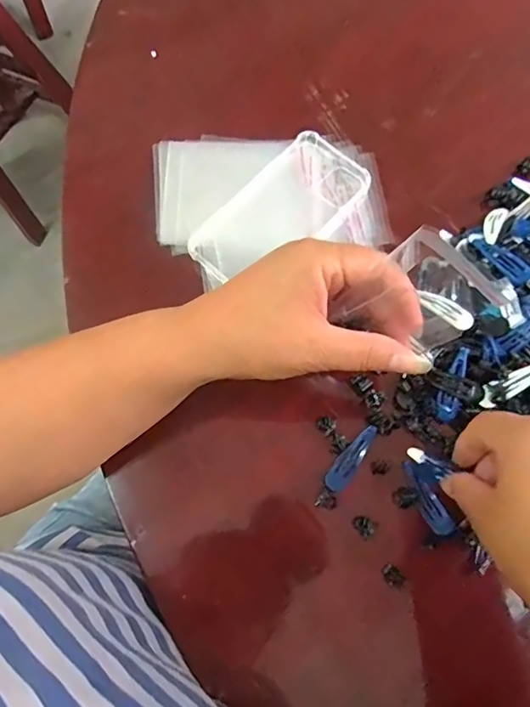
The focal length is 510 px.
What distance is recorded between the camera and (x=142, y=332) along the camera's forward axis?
10.72 inches

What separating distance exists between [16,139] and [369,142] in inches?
55.12

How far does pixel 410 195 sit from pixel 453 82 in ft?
0.362

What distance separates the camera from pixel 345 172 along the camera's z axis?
38.1cm

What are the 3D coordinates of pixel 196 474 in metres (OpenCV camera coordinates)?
(-0.044, 0.079, 0.333)

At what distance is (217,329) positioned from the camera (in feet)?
0.853

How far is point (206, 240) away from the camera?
1.186 ft

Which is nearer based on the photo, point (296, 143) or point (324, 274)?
point (324, 274)

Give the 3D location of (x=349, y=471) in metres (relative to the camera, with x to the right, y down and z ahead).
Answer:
(0.052, 0.073, 0.318)

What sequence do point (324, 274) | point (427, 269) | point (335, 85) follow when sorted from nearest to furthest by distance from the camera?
1. point (324, 274)
2. point (427, 269)
3. point (335, 85)

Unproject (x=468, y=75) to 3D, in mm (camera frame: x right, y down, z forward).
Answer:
(164, -224, 412)

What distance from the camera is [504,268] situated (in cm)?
33.3

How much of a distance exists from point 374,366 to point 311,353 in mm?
34

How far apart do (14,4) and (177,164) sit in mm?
1769

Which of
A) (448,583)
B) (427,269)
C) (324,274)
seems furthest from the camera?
(427,269)

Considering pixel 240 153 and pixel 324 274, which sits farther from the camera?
pixel 240 153

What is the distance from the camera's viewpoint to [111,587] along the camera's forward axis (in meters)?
0.287

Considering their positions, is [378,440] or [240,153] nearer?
[378,440]

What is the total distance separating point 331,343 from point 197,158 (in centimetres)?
19.9

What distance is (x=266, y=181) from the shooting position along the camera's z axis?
37.1cm

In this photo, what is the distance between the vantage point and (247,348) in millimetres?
258

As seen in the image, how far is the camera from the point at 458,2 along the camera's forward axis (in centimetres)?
44.5

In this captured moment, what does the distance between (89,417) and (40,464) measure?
0.134 feet
